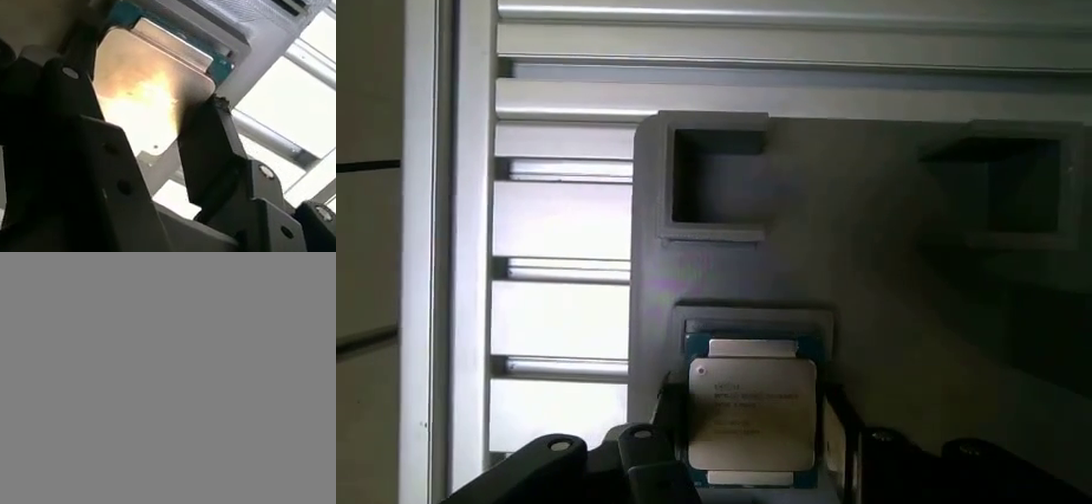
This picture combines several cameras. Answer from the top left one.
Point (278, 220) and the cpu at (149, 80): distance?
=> 2.7 inches
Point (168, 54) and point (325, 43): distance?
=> 3.0 inches
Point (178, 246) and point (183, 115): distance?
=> 3.0 inches
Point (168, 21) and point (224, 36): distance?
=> 0.8 inches
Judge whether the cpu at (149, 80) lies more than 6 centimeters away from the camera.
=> yep
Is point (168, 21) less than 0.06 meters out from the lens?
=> nope
